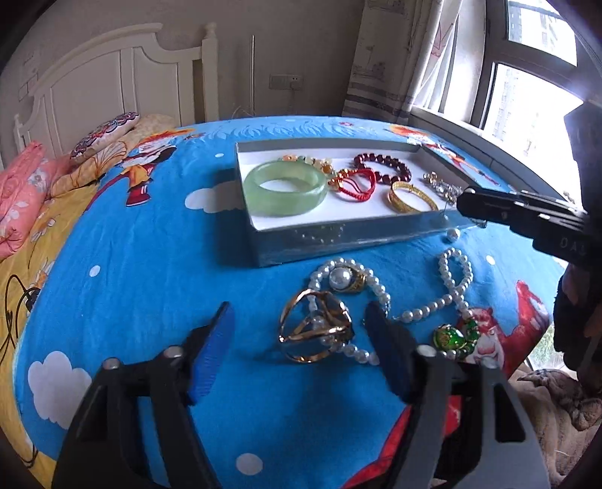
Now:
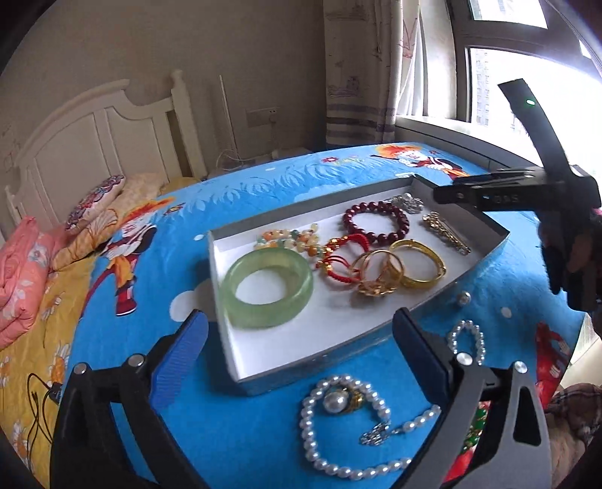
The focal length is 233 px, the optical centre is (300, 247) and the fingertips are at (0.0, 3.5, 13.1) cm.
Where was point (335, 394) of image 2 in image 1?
[341, 269]
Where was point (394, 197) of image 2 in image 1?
[401, 157]
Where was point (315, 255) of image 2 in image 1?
[329, 174]
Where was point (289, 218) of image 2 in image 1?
[308, 149]
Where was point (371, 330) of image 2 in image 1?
[377, 216]
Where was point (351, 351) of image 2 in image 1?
[355, 239]
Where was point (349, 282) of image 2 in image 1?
[356, 198]
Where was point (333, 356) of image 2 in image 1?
[340, 238]
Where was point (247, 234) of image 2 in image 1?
[269, 153]
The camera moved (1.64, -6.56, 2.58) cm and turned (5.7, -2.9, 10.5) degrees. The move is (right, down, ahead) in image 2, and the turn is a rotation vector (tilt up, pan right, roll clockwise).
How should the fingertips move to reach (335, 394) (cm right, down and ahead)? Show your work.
In image 1: (341, 269)
Lens distortion: too large to triangulate
Estimated depth ≈ 11.8 cm
Right of the camera ≈ 2.1 cm
Down from the camera ≈ 8.8 cm
Offset = (right, down, depth) − fingertips = (2.1, 8.8, 11.8) − (0.0, 3.5, 13.1) = (2.1, 5.3, -1.3) cm
Would the fingertips close on that exact spot? no
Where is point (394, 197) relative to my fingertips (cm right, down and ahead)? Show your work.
In image 1: (401, 157)
Lens distortion: too large to triangulate
Estimated depth ≈ 29.4 cm
Right of the camera ≈ 12.9 cm
Down from the camera ≈ -6.8 cm
Offset = (right, down, depth) − fingertips = (12.9, -6.8, 29.4) − (0.0, 3.5, 13.1) = (12.9, -10.3, 16.3) cm
Would the fingertips close on that exact spot? no
